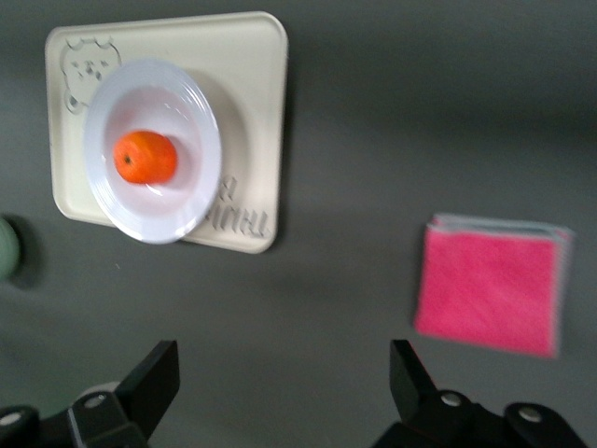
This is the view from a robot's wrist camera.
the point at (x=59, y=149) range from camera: 21.6 inches.
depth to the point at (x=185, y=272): 19.3 inches.
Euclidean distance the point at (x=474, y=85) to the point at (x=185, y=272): 15.9 inches.
